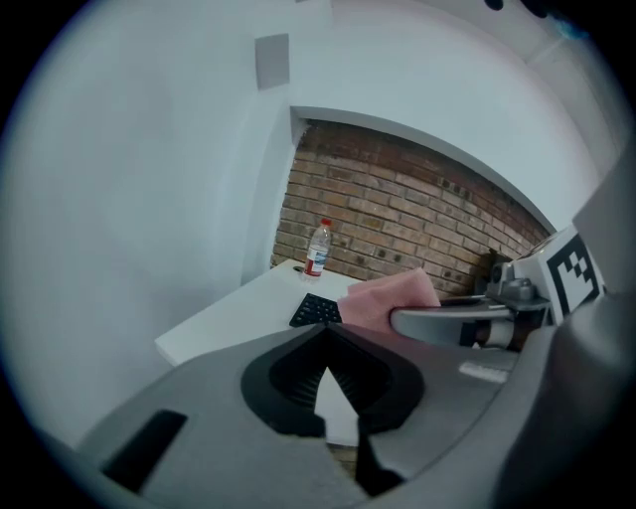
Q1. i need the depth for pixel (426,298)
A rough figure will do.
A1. It's 0.12 metres away.

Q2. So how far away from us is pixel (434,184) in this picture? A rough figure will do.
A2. Roughly 0.56 metres.

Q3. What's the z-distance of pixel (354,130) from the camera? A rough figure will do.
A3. About 0.58 metres.

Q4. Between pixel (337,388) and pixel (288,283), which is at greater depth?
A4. Pixel (288,283) is further.

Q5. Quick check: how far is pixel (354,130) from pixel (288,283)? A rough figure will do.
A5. Best guess: 0.73 metres.

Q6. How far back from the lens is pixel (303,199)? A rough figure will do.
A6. 0.67 metres.

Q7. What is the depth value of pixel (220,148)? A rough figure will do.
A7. About 0.39 metres.

